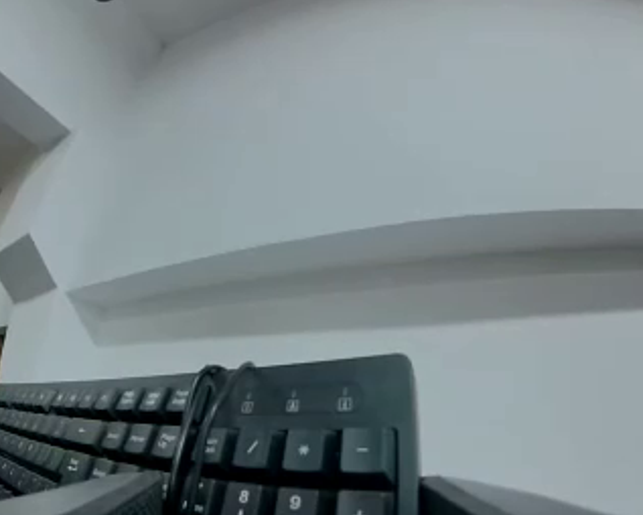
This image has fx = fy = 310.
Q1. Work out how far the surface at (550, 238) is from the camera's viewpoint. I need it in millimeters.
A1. 563 mm

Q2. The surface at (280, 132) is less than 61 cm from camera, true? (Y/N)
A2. N

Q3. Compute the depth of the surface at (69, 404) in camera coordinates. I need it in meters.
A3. 0.112 m

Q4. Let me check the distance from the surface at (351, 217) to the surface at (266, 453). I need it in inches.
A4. 20.8 in

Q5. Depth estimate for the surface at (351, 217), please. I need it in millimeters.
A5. 592 mm

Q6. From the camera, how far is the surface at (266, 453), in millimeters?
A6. 90 mm

